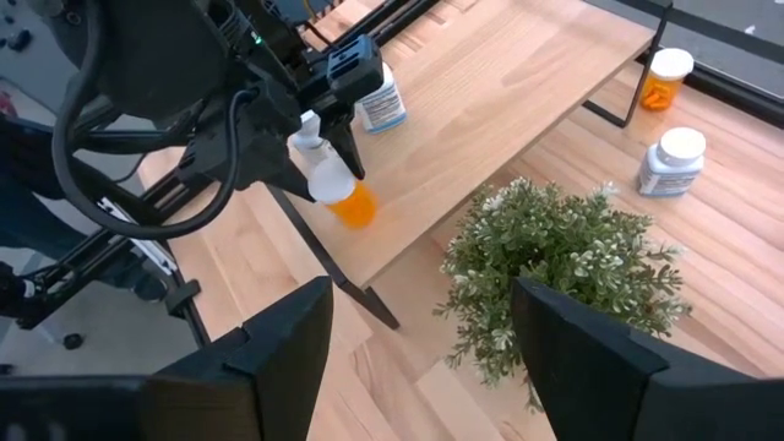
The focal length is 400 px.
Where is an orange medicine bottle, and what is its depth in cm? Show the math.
Pixel: (352, 202)
Edge pixels: (328, 207), (357, 180)
Size in pixels = √((357 − 328)² + (207 − 180)²) = 40 px
Actual size ≈ 3.6 cm
Depth = focal length × actual size ÷ size in pixels = 400 × 3.6 ÷ 40 = 36.0 cm
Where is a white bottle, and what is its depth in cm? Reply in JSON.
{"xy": [382, 104], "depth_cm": 42.3}
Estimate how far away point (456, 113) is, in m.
0.44
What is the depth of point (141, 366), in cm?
157.6
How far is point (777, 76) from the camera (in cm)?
47.8
